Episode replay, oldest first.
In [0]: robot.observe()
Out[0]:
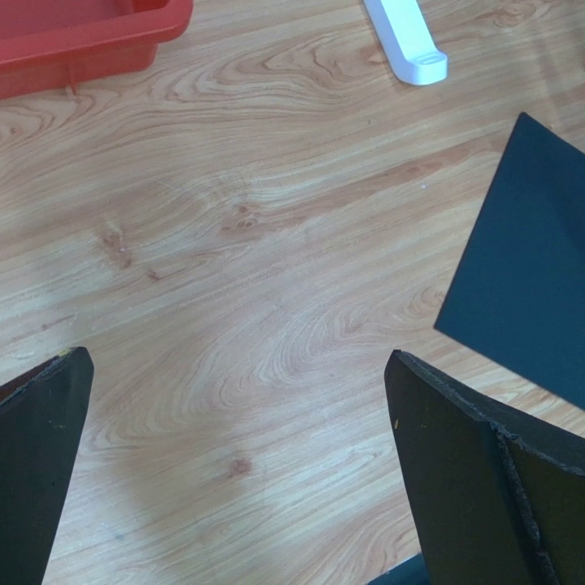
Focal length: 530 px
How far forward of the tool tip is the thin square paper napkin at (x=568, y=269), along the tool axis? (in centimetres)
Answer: 21.6
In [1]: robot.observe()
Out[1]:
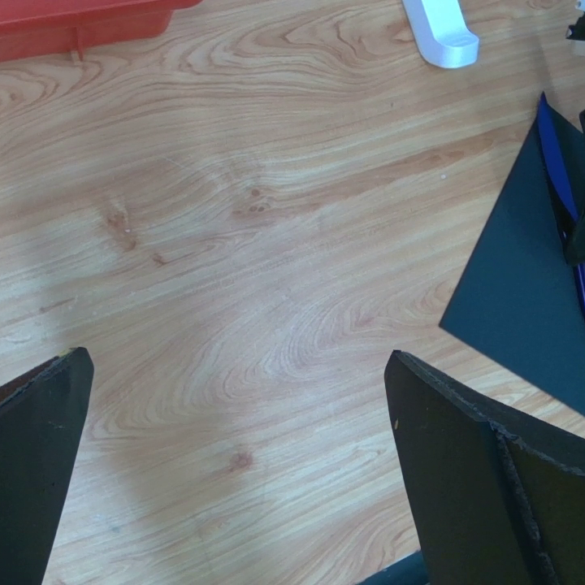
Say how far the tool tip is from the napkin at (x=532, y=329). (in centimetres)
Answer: 34.2
